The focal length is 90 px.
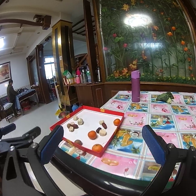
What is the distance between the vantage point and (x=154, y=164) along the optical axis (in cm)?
17.6

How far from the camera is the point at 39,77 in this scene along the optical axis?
324.0 cm

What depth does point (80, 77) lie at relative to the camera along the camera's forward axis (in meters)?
2.001

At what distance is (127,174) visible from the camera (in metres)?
0.173

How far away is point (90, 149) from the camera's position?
10.09 inches

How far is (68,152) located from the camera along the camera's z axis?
11.00 inches

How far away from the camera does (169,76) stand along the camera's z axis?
3.801ft

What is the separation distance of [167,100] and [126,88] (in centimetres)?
103.9

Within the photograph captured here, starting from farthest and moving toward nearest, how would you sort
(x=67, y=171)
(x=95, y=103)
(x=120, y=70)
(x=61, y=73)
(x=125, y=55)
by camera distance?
(x=61, y=73)
(x=95, y=103)
(x=120, y=70)
(x=125, y=55)
(x=67, y=171)

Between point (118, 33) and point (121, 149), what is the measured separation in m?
1.729

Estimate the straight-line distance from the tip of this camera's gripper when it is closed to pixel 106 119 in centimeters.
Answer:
34.1

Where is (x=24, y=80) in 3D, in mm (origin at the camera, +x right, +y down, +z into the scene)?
(-3899, -950, 3678)

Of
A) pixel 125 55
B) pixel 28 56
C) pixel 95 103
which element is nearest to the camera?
pixel 125 55

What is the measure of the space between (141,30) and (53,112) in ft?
9.897

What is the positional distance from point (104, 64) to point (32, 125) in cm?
229.6

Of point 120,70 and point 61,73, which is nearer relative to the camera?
point 120,70

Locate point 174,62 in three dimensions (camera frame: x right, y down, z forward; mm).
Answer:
(1239, -598, 1038)

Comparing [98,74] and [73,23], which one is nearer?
[98,74]

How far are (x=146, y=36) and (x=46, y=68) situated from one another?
16.685ft

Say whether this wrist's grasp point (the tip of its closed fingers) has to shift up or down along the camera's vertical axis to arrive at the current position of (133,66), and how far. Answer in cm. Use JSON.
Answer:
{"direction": "up", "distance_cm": 56.0}

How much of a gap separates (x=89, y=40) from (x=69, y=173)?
1.997 metres

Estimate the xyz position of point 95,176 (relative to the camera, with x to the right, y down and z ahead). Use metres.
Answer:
(-0.010, 0.209, 0.182)

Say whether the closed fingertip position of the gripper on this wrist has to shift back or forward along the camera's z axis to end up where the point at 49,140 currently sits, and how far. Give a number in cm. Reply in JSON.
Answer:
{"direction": "back", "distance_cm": 5.1}

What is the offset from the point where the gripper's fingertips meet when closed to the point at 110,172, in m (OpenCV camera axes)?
(0.023, 0.165, 0.063)

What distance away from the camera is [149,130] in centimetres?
8.9

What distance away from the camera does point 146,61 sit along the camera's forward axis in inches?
50.89

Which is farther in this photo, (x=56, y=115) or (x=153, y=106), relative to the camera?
(x=56, y=115)
